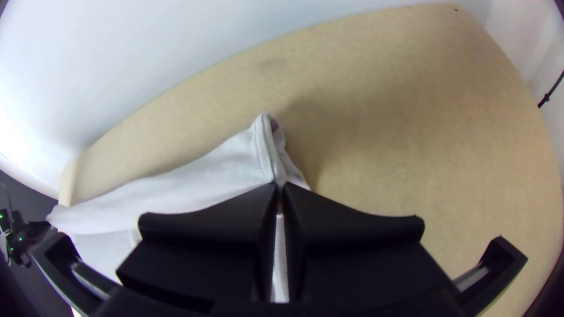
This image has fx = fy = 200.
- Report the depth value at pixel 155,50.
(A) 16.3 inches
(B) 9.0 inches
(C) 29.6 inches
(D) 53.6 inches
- (B) 9.0 inches
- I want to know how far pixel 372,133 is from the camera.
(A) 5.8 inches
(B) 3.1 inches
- (A) 5.8 inches
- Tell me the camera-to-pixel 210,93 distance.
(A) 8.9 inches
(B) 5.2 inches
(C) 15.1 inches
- (A) 8.9 inches
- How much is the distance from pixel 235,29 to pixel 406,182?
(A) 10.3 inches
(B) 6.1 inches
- (A) 10.3 inches
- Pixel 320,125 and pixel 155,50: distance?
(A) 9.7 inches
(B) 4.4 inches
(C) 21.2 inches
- (A) 9.7 inches
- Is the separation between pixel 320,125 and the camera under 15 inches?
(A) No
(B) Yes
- (B) Yes
